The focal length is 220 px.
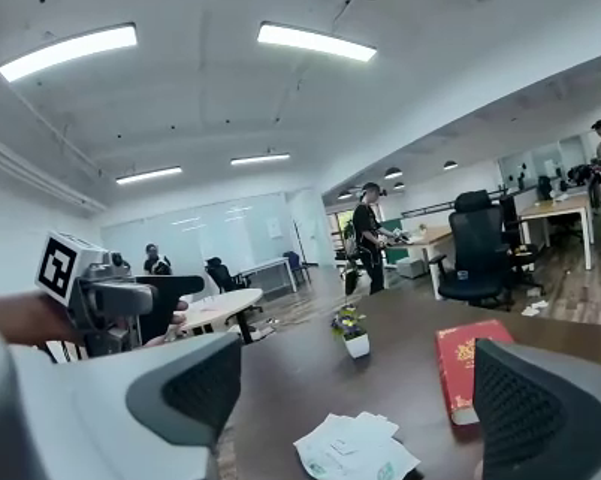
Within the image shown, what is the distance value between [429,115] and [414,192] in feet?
13.907

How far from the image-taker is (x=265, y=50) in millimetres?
2643

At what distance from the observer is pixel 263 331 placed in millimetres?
3097

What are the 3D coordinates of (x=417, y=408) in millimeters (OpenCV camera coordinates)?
(217, 348, 356)

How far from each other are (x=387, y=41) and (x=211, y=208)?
4998 mm

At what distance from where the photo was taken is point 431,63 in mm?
2271

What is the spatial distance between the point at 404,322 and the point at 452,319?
0.174 metres

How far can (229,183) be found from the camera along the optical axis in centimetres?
564.1

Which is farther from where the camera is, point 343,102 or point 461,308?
point 343,102

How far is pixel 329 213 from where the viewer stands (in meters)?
6.009

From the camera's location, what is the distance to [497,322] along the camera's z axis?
0.425 m

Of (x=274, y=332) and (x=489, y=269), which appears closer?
(x=489, y=269)

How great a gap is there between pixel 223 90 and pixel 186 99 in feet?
2.147

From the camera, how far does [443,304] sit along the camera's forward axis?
2.433ft

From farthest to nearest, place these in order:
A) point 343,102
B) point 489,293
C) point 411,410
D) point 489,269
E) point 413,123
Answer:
point 343,102, point 413,123, point 489,269, point 489,293, point 411,410

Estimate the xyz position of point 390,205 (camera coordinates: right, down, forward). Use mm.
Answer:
(2758, -1070, 6516)

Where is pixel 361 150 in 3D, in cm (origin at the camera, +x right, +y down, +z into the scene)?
(117.4, -182.8, 425.2)

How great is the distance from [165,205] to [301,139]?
3755 mm

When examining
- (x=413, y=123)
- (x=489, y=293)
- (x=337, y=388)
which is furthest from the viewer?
(x=413, y=123)

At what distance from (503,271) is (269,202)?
524.7 centimetres

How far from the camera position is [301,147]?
5.976 m

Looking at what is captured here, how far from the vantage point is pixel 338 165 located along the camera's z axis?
517.2 centimetres

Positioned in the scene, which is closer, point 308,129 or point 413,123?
point 413,123
